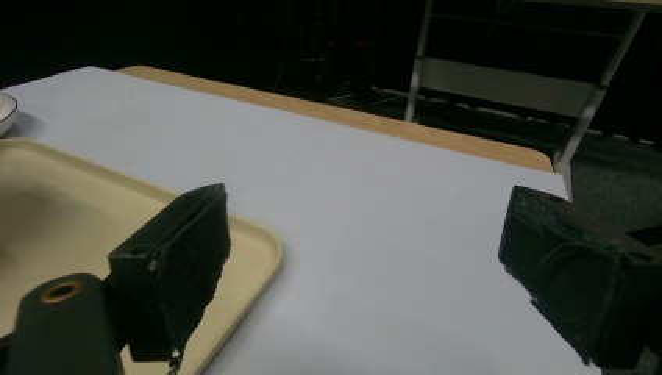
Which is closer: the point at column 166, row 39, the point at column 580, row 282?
the point at column 580, row 282
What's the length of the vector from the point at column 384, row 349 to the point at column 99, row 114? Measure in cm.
48.9 cm
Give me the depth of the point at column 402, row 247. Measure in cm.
28.8 cm
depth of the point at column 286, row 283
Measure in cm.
25.3 cm
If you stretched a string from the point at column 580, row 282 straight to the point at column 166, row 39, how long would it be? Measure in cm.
136.4 cm
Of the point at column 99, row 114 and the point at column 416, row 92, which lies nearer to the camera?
the point at column 99, row 114
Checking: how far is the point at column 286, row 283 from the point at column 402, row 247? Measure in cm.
10.2 cm
